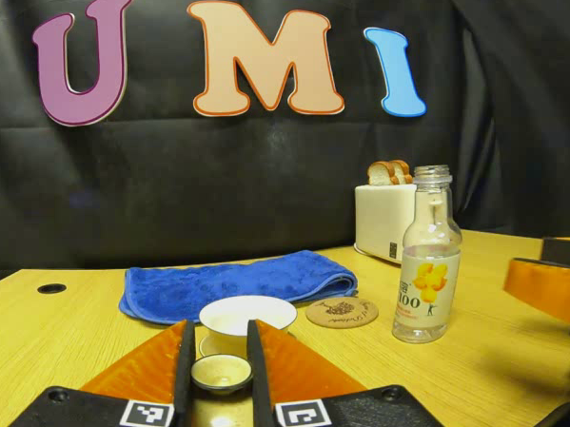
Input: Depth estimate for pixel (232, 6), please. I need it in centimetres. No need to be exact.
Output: 50 centimetres.
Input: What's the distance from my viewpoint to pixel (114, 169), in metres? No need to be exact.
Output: 0.51 metres.
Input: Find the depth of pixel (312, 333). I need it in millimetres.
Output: 314 millimetres.
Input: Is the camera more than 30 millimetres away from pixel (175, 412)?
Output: Yes.
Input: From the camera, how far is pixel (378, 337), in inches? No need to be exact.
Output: 12 inches.
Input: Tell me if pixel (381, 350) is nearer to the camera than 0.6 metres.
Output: Yes.
